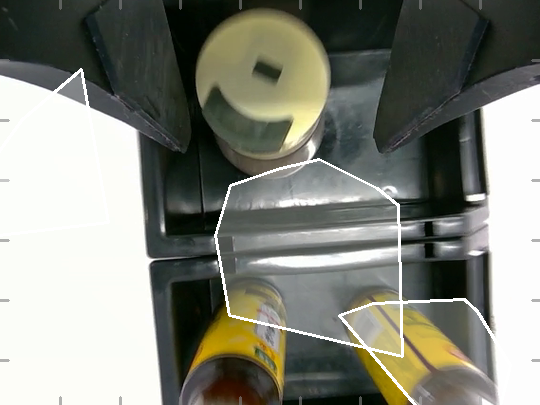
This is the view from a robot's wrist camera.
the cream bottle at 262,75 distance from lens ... 12.7 centimeters
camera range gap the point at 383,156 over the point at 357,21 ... 4.6 centimeters
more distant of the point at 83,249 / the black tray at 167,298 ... The point at 83,249
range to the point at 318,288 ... 23.9 centimeters
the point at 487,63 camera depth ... 6.9 centimeters
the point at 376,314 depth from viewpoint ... 19.9 centimeters
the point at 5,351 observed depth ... 24.9 centimeters
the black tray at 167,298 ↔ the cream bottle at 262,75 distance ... 10.2 centimeters
